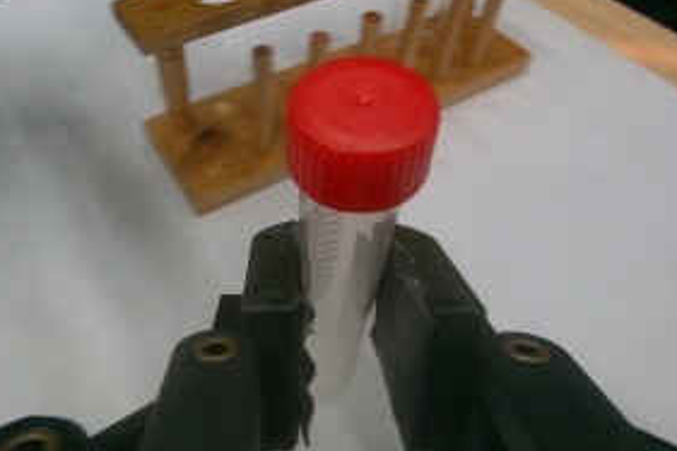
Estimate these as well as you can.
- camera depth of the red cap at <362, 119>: 5.5 centimetres
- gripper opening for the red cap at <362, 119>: 1.5 centimetres
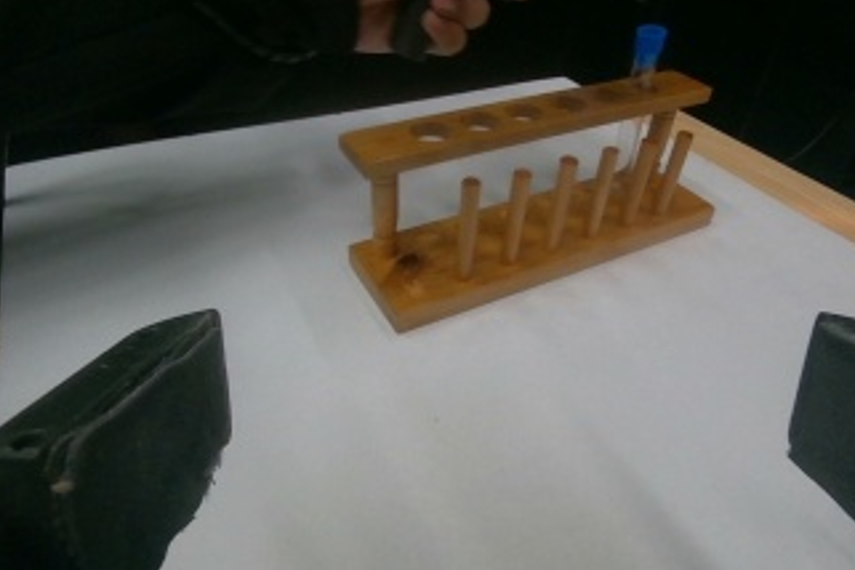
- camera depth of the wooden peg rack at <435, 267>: 32.7 centimetres
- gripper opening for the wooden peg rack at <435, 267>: 10.5 centimetres
